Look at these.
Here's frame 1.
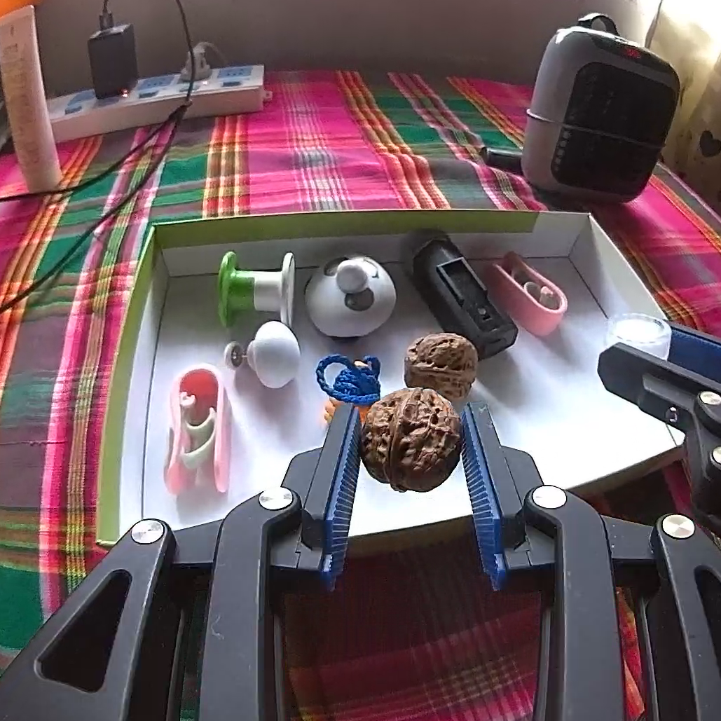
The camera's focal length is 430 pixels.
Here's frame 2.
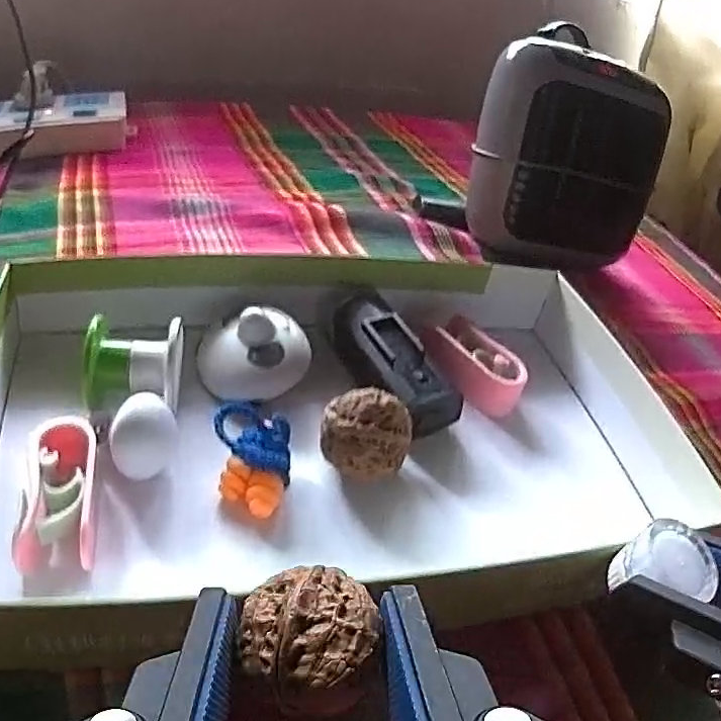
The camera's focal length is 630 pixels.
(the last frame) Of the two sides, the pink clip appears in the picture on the right.
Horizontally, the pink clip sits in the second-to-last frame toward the left.
